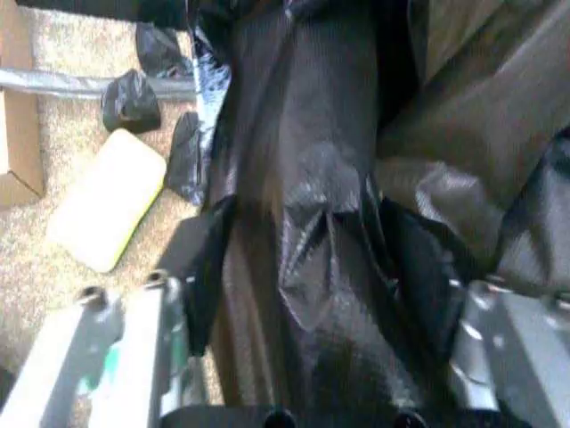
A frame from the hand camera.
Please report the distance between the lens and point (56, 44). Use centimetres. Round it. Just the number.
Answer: 35
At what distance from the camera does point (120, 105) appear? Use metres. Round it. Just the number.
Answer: 0.32
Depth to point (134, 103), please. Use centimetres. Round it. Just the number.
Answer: 32
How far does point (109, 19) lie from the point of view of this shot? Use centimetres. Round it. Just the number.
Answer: 37
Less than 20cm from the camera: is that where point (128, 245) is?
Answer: no
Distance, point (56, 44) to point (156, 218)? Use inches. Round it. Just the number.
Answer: 8
